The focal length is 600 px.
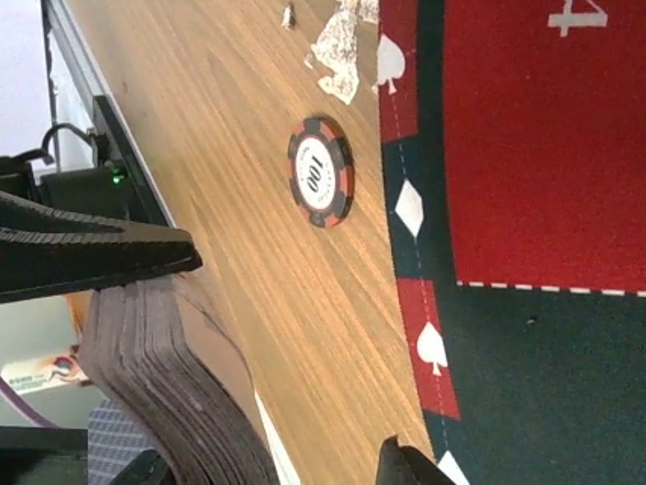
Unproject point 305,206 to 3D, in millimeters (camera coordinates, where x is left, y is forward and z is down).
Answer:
(7, 228, -13)

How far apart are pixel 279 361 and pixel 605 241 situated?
18.7 centimetres

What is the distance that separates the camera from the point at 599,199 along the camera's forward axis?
4.93 inches

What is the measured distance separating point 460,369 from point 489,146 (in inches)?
2.51

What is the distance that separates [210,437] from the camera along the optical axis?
0.274ft

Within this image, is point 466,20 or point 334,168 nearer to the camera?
point 466,20

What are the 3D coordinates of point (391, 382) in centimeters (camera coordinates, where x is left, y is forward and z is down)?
(-2.4, 20.6, 4.9)

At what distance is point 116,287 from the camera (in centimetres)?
11.4

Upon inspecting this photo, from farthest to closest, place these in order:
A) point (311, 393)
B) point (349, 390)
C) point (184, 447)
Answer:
point (311, 393)
point (349, 390)
point (184, 447)

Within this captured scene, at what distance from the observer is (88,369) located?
0.079 meters

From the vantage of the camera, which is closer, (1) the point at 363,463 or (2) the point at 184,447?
(2) the point at 184,447

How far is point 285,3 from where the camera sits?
21.8 cm

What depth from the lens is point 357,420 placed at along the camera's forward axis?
23.2cm

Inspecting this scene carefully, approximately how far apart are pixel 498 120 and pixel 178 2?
222 millimetres

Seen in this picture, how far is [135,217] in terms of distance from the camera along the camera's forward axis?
1.388 ft

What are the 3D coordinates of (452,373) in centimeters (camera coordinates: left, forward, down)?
(-3.7, 17.4, 3.8)

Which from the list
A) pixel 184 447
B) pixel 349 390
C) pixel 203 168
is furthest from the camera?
pixel 203 168

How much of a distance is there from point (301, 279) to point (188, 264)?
12.8cm

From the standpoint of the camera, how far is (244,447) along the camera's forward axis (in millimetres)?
86

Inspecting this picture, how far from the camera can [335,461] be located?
25.5 cm

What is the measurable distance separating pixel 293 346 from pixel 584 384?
5.97 inches

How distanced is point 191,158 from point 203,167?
0.018m

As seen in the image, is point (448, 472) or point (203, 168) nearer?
point (448, 472)
